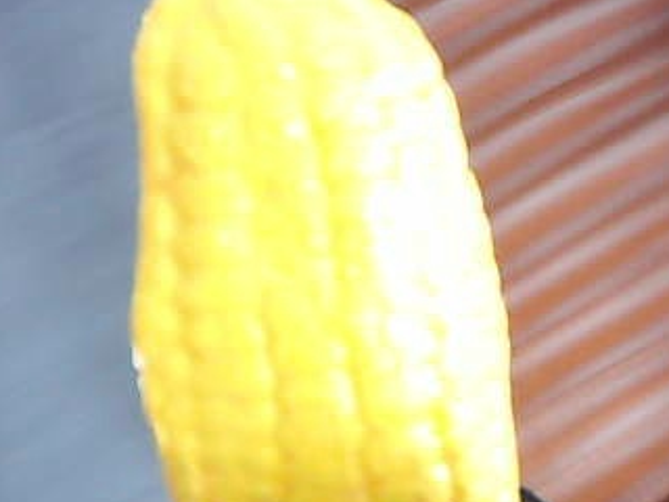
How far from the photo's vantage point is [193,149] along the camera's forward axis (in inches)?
3.75

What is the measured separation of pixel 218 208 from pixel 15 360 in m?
0.273

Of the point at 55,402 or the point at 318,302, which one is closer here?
the point at 318,302

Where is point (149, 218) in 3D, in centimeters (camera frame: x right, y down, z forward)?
(-1.9, -0.3, 9.9)

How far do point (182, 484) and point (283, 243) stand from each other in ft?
0.090

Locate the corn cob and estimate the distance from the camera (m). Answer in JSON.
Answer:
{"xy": [320, 396], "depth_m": 0.092}

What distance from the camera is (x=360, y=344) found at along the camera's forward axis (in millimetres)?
93

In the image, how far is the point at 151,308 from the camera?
0.098 meters

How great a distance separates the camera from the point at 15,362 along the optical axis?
34.3 centimetres

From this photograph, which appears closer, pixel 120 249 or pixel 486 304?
pixel 486 304

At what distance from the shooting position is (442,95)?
104mm

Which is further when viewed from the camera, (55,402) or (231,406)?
(55,402)

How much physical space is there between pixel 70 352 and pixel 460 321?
0.919 feet

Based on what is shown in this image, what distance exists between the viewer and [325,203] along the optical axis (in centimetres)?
9.3

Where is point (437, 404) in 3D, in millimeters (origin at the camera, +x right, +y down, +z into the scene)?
(10, 16, 95)

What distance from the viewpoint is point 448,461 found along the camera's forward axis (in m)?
0.095

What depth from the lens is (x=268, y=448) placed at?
0.093 m
